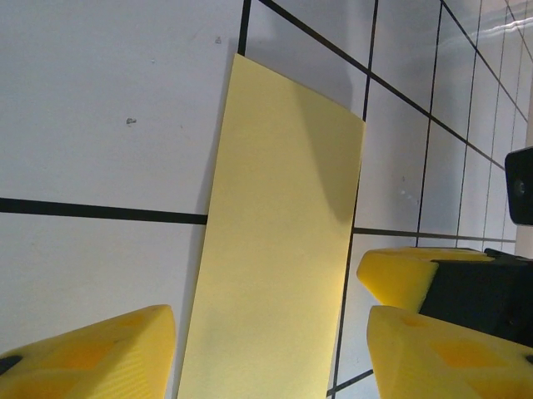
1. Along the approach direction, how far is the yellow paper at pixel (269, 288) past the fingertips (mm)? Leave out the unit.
55
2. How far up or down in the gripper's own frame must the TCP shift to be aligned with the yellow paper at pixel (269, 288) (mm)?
down: 36
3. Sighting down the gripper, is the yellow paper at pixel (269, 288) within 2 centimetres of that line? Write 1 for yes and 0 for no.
0
